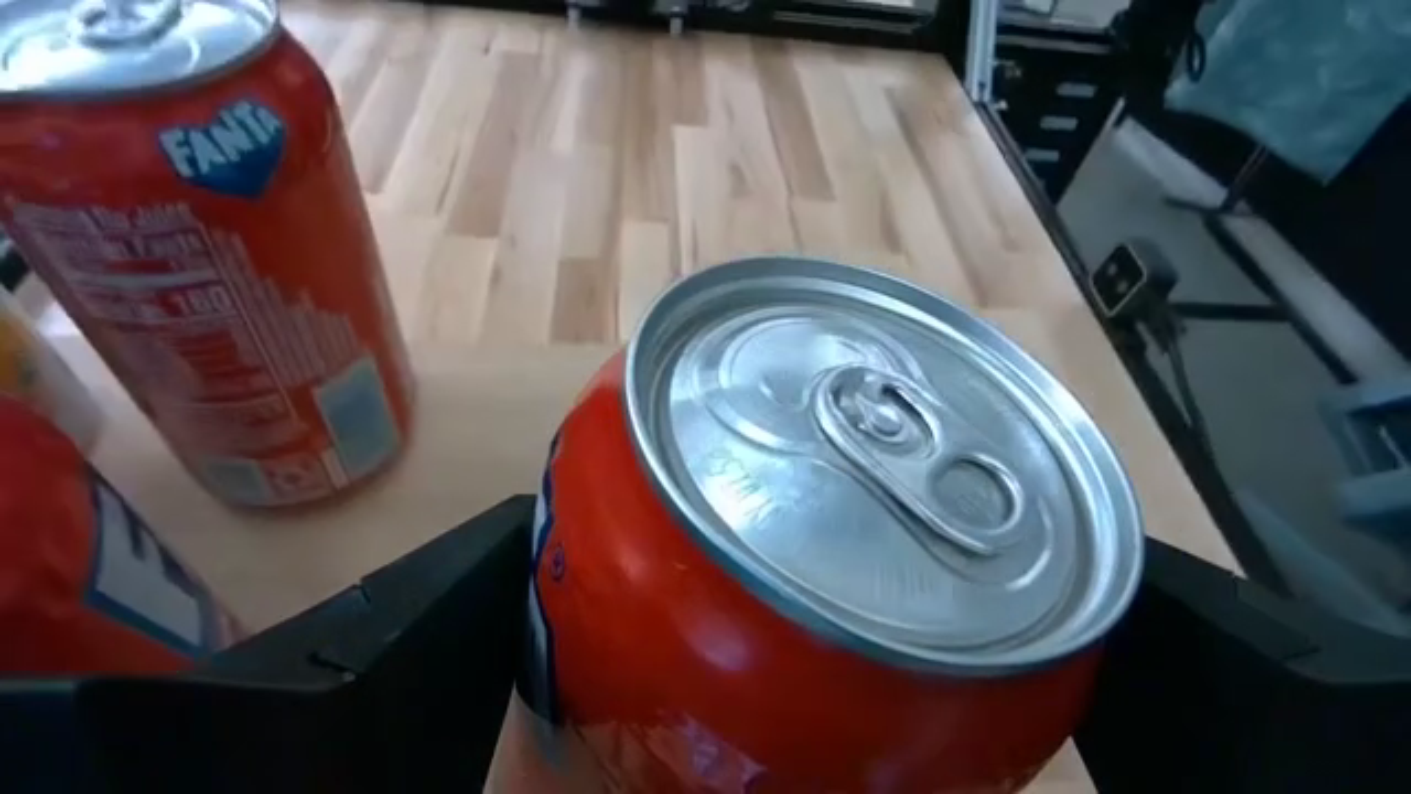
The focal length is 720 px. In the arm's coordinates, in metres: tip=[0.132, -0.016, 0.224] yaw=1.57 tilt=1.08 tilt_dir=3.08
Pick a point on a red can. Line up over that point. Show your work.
Red can: pixel (827, 550)
Going straight down, the gripper lands at: (776, 527)
Offset right in the picture ≈ -0.002 m
Offset up in the picture ≈ -0.023 m
Picture right, in the arm's axes = (cos(yaw), sin(yaw)) = (cos(1.57), sin(1.57)) = (0.001, 1.000)
Picture up, in the arm's axes = (-sin(yaw), cos(yaw)) = (-1.000, 0.001)
Move = offset right × picture right + offset up × picture up = -0.002 × (0.001, 1.000) + (-0.023) × (-1.000, 0.001) = (0.023, -0.002) m
New position = tip + move = (0.132, -0.016) + (0.023, -0.002) = (0.155, -0.018) m
Length of the move = √(0.023² + (-0.002)²) = 0.023 m
Lined up before the move (within 0.02 m)? 0.023 ≥ 0.02, so no
